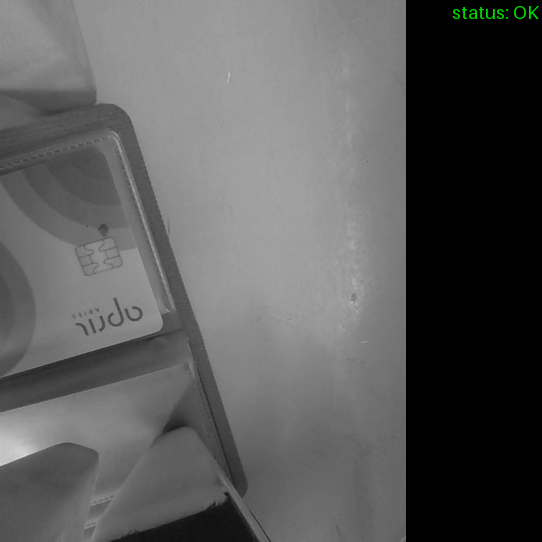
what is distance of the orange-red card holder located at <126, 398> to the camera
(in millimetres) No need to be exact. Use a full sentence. Measured from the camera, the orange-red card holder located at <126, 398> is 110 mm away.
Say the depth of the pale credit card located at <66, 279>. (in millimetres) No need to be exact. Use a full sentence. Seen from the camera, the pale credit card located at <66, 279> lies at a depth of 98 mm.
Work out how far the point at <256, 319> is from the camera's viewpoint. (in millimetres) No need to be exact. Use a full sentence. Looking through the camera, the point at <256, 319> is about 119 mm away.
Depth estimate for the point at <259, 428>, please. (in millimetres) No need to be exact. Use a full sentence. The point at <259, 428> has a depth from the camera of 128 mm.
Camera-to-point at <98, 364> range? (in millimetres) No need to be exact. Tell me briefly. The camera depth at the point at <98, 364> is 108 mm.
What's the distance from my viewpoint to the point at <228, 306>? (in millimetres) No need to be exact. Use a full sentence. The point at <228, 306> lies at roughly 117 mm from the camera.
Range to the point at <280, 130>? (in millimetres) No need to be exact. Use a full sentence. The image puts the point at <280, 130> at a depth of 107 mm.
